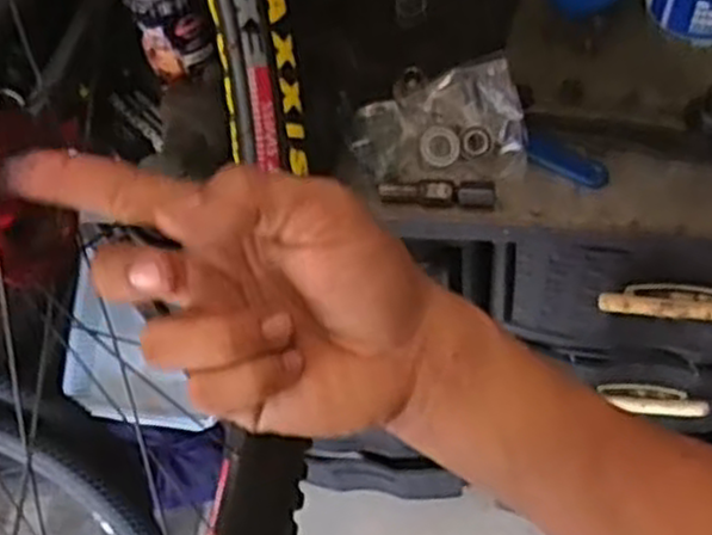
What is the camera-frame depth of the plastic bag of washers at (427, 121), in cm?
74.2
